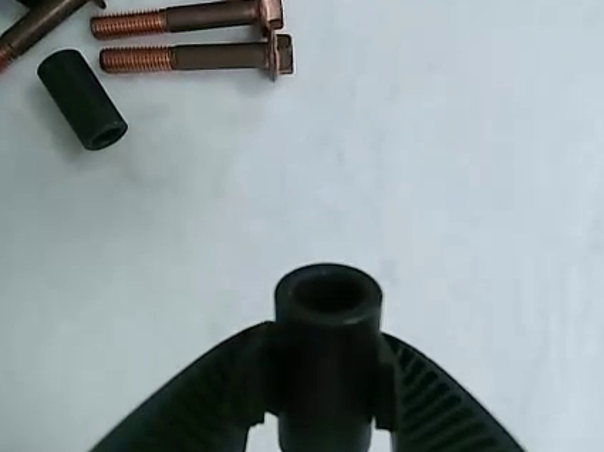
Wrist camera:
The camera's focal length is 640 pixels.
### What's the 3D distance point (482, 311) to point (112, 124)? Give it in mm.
160 mm

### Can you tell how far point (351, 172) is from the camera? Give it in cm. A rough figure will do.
26 cm

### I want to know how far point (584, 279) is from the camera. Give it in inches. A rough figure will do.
10 in

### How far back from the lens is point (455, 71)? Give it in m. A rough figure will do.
0.27 m

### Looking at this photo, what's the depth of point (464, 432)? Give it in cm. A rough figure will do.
10 cm

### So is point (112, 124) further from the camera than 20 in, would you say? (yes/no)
no

